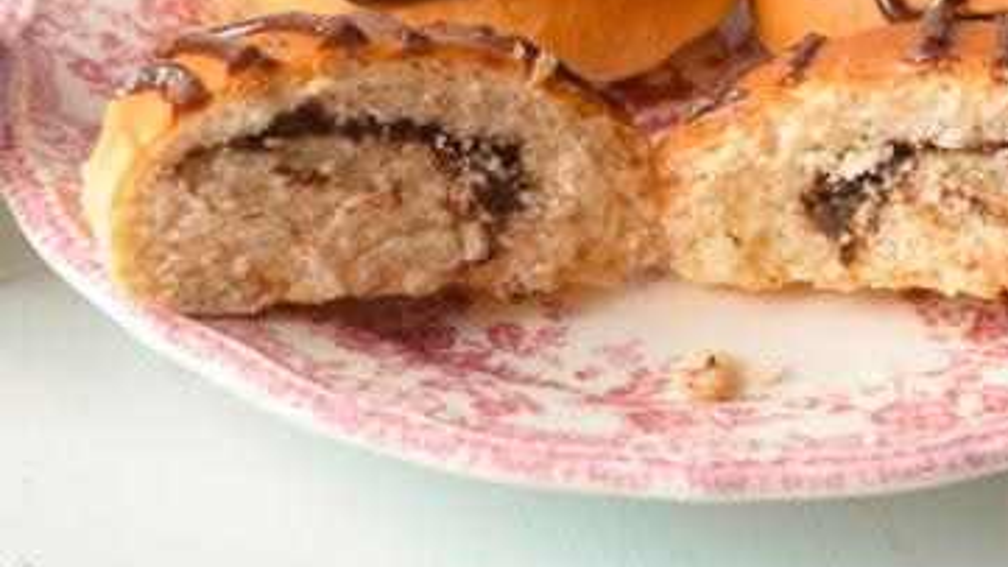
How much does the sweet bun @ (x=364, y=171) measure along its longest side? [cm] ~9.0 centimetres
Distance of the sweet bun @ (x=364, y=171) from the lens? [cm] ~62.1 centimetres
